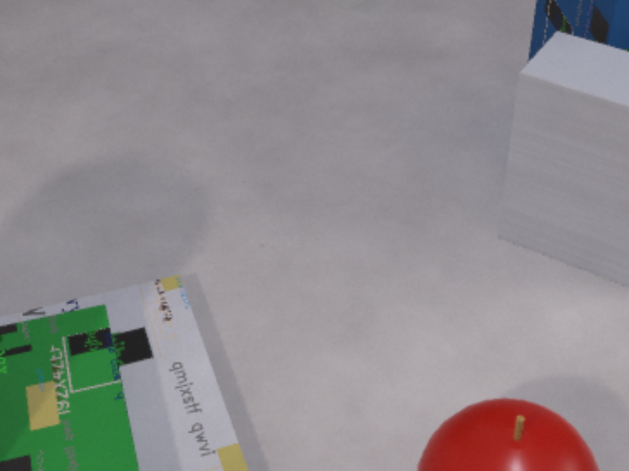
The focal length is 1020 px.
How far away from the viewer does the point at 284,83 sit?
1.964 feet

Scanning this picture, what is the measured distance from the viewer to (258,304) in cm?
46.2

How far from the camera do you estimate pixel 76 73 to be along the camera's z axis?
611 mm

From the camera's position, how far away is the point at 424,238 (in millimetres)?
493
